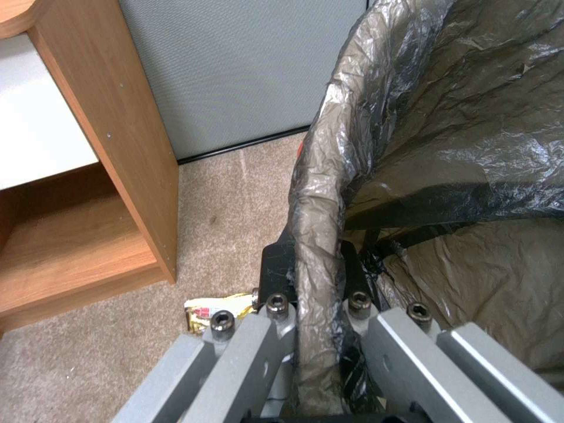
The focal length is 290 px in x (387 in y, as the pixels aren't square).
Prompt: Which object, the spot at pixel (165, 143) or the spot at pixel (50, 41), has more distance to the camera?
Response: The spot at pixel (165, 143)

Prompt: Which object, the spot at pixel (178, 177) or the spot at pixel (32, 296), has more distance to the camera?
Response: The spot at pixel (178, 177)

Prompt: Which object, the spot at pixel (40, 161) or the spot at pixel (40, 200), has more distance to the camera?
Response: The spot at pixel (40, 200)

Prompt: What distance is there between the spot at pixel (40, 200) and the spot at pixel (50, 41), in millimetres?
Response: 565 mm

